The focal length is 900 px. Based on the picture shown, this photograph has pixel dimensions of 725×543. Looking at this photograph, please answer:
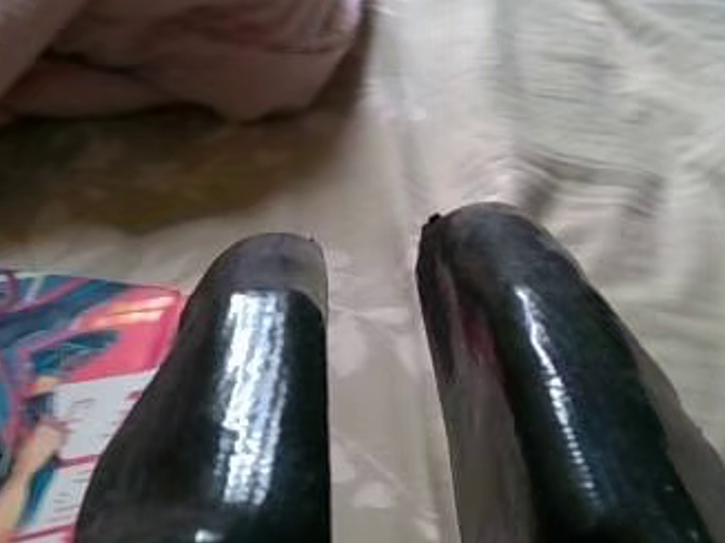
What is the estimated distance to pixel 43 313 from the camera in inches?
15.92

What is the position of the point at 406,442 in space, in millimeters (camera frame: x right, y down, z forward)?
(18, 71, 367)

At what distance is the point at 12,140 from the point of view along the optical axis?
514 millimetres

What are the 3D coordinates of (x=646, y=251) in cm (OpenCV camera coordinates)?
(14.9, -1.0, 47.0)

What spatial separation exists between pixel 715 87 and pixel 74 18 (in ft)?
1.33

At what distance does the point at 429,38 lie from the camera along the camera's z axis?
62.9 centimetres

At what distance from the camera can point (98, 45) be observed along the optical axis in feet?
1.66

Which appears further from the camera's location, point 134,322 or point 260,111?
point 260,111

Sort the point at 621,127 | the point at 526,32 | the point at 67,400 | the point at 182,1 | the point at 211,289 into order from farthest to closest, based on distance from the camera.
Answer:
the point at 526,32, the point at 621,127, the point at 182,1, the point at 67,400, the point at 211,289

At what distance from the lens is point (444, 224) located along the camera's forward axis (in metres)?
0.09

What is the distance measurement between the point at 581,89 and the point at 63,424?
399 mm

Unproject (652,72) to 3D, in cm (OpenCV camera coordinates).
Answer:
(19.7, -13.5, 61.2)

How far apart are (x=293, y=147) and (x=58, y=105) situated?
0.458ft

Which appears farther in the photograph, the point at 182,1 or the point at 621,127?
the point at 621,127

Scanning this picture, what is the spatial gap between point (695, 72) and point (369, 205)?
0.27 m

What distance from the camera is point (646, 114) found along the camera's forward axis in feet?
1.88

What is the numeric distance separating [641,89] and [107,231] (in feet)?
1.18

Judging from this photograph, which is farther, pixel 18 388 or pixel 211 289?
pixel 18 388

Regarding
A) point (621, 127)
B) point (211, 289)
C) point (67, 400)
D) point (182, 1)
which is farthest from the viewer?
point (621, 127)

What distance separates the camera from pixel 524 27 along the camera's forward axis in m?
0.65

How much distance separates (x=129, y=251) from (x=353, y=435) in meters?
0.17

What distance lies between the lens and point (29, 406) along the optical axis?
36.2 centimetres

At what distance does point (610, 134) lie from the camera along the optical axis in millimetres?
555
